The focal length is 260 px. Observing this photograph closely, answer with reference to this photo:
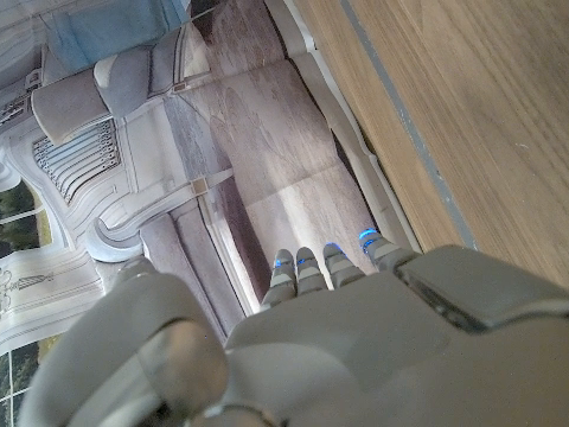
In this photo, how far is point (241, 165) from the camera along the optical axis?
425 mm

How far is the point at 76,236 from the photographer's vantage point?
532 millimetres

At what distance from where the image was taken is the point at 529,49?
17.0cm

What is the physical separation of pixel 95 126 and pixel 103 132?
0.03m

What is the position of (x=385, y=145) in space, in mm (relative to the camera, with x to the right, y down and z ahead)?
(140, -87, 384)

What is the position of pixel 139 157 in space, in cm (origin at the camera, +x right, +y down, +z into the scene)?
(-25.8, -9.1, 45.1)

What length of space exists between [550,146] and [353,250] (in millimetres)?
223

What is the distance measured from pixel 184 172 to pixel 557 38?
418mm

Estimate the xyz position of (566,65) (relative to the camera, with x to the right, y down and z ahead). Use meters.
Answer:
(0.148, -0.071, 0.155)

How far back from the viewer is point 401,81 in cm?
29.8

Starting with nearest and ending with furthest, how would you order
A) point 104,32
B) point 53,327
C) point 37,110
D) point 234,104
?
point 234,104 → point 53,327 → point 37,110 → point 104,32

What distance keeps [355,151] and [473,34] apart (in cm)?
22.0

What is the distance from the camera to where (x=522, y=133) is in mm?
191

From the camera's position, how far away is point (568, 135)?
0.542 ft

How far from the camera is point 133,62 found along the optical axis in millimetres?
516

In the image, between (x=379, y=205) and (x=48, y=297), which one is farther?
(x=48, y=297)

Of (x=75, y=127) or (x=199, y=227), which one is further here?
(x=75, y=127)

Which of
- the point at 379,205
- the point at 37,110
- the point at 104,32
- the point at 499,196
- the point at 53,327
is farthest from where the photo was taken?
the point at 104,32

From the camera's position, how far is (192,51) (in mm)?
499

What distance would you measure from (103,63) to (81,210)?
0.29 m

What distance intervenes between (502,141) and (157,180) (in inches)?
17.29

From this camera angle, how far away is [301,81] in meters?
0.47

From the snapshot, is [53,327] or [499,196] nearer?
[499,196]
